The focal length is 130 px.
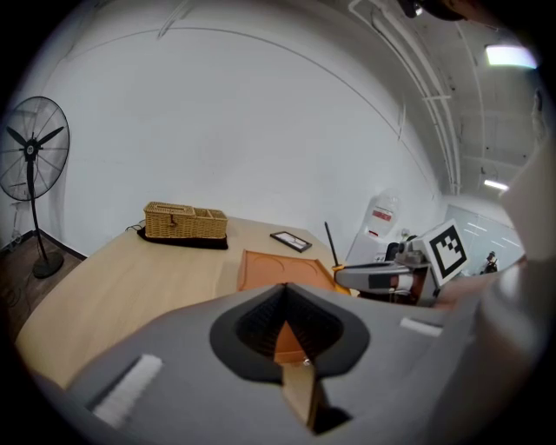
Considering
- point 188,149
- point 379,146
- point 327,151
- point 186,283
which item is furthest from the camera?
point 379,146

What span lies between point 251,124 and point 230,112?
0.156 meters

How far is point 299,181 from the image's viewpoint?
0.926 metres

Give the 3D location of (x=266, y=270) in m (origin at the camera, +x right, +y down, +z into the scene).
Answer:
(-0.033, 0.121, 0.305)

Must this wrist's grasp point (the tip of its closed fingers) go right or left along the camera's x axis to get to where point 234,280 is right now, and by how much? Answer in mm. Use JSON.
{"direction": "left", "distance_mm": 131}

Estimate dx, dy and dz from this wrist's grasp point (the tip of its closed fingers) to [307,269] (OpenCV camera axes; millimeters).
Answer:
(72, 87, 249)

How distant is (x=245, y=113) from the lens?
67.5 centimetres

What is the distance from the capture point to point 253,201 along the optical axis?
878 millimetres

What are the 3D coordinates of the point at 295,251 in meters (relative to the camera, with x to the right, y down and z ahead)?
(0.077, 0.148, 0.620)

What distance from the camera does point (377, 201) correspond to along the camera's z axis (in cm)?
115.7

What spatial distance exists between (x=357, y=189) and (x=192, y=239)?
1303mm

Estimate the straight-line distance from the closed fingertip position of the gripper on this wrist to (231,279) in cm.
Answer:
28.0

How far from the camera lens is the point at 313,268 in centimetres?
37.2

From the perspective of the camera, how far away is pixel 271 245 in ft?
2.015

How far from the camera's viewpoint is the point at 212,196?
78.7cm

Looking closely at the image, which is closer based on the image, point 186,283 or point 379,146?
point 186,283

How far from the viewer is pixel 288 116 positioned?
75.3 cm

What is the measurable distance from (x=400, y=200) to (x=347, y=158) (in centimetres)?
71.4

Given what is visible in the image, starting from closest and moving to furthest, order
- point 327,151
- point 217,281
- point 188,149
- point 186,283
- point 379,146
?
1. point 186,283
2. point 217,281
3. point 188,149
4. point 327,151
5. point 379,146

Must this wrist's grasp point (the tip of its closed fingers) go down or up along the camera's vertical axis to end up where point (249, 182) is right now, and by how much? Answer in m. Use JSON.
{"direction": "up", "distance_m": 0.311}

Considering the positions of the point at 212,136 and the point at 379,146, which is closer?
the point at 212,136

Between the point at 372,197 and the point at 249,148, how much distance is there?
1.263 meters

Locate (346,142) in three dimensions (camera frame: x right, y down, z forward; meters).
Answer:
(0.552, -0.660, 0.925)

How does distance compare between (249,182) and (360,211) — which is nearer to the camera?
(249,182)

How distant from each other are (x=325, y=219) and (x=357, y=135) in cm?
81.7

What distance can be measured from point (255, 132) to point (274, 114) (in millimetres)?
187

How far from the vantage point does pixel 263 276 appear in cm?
28.1
